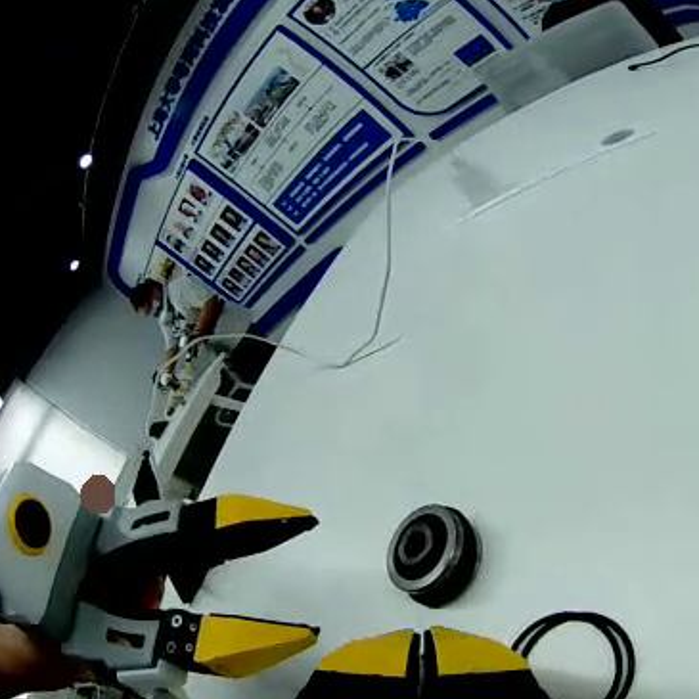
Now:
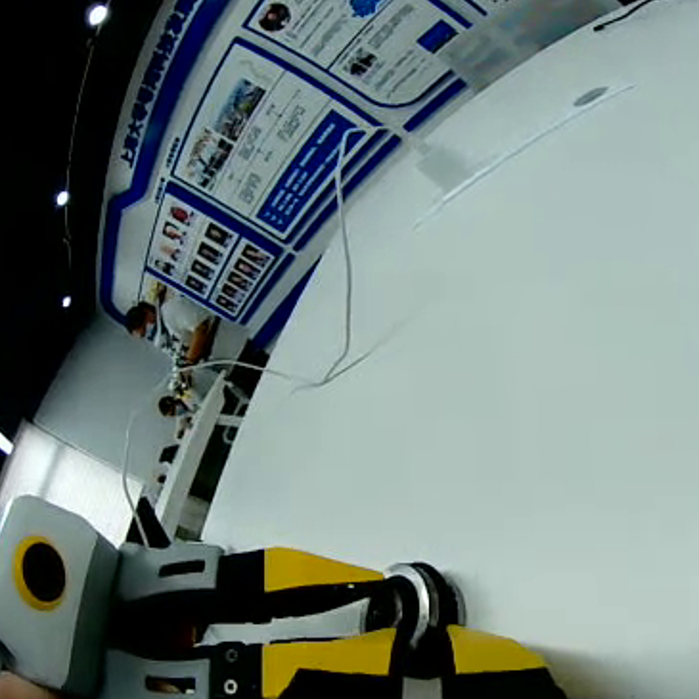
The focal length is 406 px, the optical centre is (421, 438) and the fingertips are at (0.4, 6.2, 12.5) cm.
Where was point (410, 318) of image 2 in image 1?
[439, 312]
